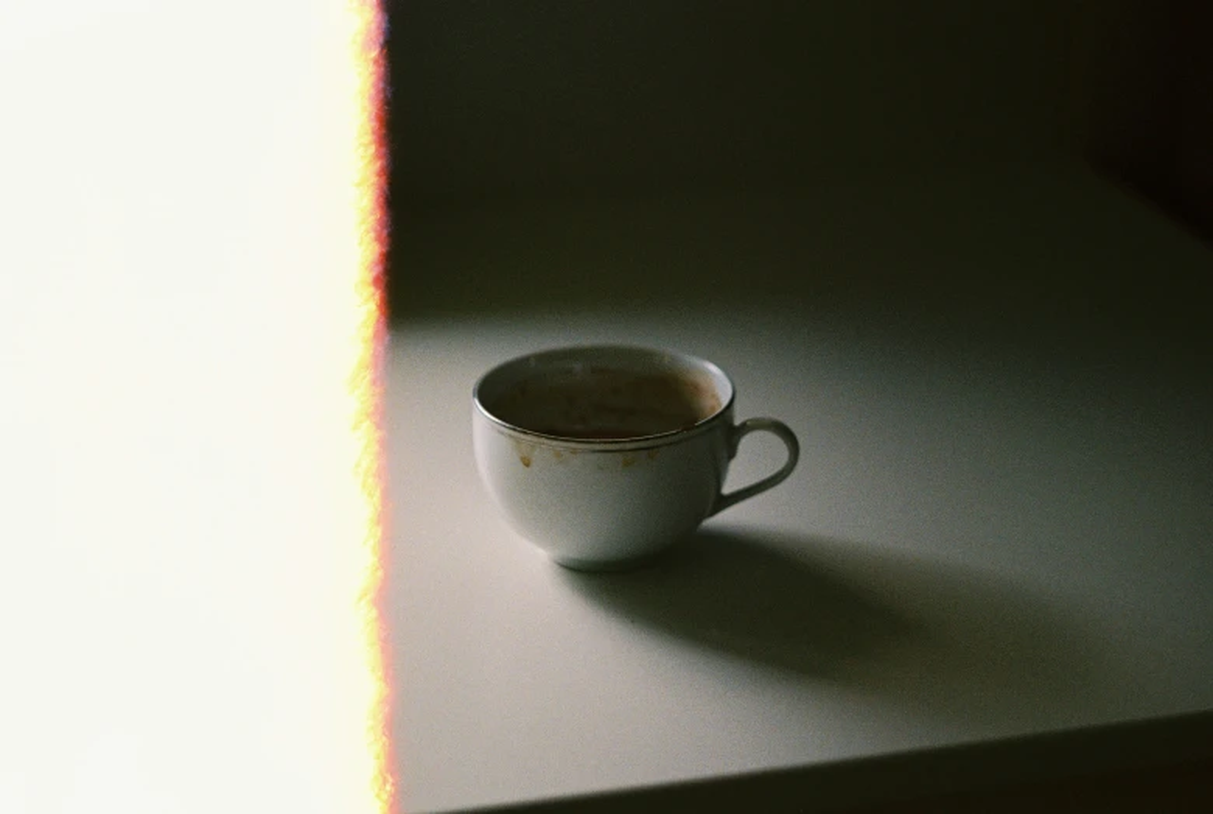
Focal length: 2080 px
Straight-line distance, the cup base at (607, 564) to the cup rim at (608, 444): 5.3 centimeters.
The camera depth at the cup base at (607, 564) is 73.7 centimeters.
The camera depth at the point at (812, 336) is 94.8 centimeters.
